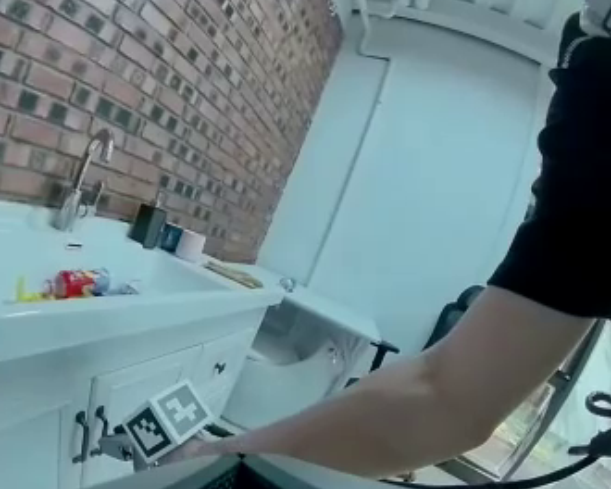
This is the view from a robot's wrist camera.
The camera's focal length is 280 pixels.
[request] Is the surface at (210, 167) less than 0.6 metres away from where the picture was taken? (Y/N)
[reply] N
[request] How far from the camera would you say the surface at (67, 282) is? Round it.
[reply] It's roughly 0.45 metres from the lens.
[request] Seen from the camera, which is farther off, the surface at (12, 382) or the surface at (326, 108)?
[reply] Looks like the surface at (326, 108).
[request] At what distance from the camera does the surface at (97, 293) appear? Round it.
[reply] It's about 0.53 metres away.
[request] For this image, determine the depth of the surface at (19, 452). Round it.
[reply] Depth: 0.18 metres.
